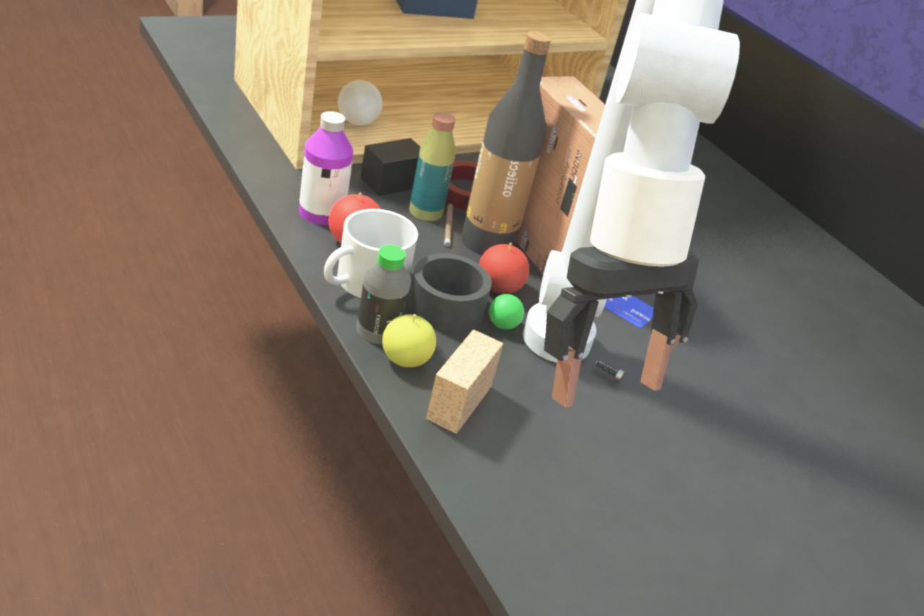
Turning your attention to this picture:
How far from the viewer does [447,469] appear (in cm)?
96.4

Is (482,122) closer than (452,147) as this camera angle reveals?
No

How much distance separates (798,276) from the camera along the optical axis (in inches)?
55.01

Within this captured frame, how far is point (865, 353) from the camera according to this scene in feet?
4.177

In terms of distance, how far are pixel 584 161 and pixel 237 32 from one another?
0.663 m

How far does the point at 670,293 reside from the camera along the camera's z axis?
2.507 ft

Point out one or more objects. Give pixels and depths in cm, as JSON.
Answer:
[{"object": "bottle", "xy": [434, 169], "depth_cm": 127.5}, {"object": "ball", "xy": [359, 102], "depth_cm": 142.9}]

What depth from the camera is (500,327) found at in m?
1.153

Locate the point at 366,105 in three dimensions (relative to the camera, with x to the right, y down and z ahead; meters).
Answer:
(-0.145, -0.307, 1.432)

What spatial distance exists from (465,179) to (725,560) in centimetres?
71.5

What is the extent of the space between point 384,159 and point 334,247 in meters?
0.168

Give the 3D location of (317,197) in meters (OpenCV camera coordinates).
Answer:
(-0.190, -0.146, 1.243)

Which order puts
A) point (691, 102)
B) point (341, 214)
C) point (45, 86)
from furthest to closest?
point (45, 86), point (341, 214), point (691, 102)

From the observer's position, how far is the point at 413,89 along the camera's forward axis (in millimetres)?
1614

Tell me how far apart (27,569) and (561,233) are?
1.094 m

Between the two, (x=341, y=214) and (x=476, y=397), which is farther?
(x=341, y=214)

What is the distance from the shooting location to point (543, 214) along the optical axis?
125.4cm

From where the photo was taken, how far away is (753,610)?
0.898 m
